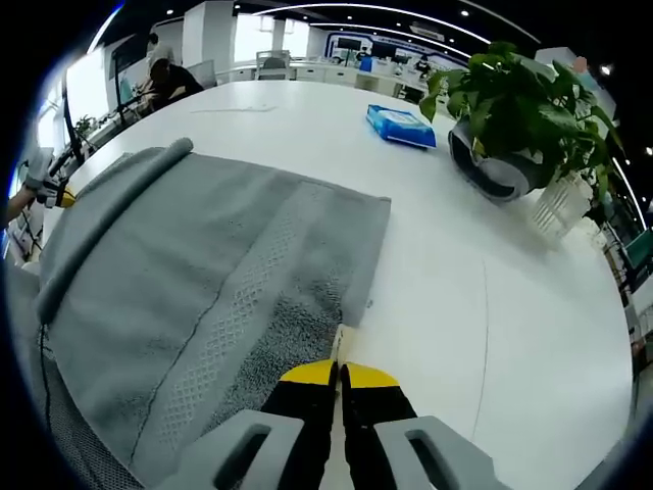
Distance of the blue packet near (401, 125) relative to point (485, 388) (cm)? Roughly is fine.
About 40 centimetres apart.
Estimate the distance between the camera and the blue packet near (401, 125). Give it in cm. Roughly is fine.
32 centimetres, roughly.
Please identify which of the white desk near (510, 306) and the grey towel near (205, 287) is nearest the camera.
The grey towel, I think.
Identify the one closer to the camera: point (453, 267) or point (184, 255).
Point (184, 255) is closer.
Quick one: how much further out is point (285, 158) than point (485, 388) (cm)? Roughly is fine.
Around 14 centimetres deeper.
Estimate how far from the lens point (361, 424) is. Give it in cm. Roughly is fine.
Somewhere near 6 centimetres.
